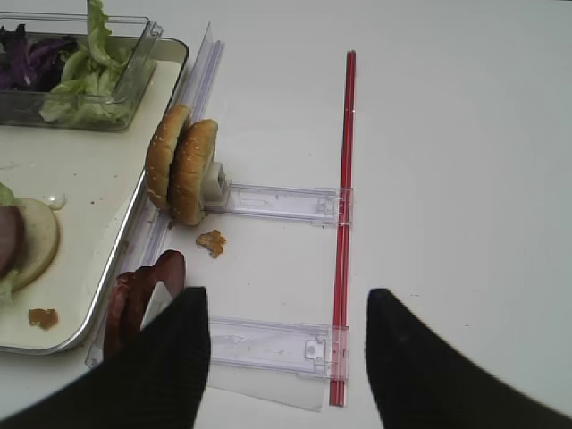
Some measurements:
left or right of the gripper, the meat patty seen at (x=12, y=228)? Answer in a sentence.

In the photo, the meat patty seen at (x=12, y=228) is found to the left of the gripper.

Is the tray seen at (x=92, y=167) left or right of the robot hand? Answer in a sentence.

Horizontally, the tray seen at (x=92, y=167) is offset from the gripper to the left.

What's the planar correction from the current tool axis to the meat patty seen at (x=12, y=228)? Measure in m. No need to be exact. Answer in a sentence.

The sideways and vertical offset from the gripper's axis to the meat patty seen at (x=12, y=228) is 0.21 metres to the left and 0.07 metres down.

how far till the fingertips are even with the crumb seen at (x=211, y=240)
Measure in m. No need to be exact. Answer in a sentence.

The fingertips would draw even with the crumb seen at (x=211, y=240) after a forward move of 0.24 metres.

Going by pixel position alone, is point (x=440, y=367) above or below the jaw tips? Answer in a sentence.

In the picture, point (x=440, y=367) is below the jaw tips.

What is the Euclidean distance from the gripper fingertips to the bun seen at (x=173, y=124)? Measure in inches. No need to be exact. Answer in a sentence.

The distance from the fingertips to the bun seen at (x=173, y=124) is 10 inches.

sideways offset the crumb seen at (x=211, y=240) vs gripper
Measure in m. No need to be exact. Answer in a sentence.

The lateral move that lines the hand up with the crumb seen at (x=211, y=240) is 0.07 metres to the left.

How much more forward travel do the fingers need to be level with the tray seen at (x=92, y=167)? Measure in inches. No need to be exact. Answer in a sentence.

Looking down the gripper's axis, the fingertips are behind the tray seen at (x=92, y=167) by 12 inches.

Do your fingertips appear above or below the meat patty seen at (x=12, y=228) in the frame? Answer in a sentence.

The fingertips appear below the meat patty seen at (x=12, y=228) in the frame.

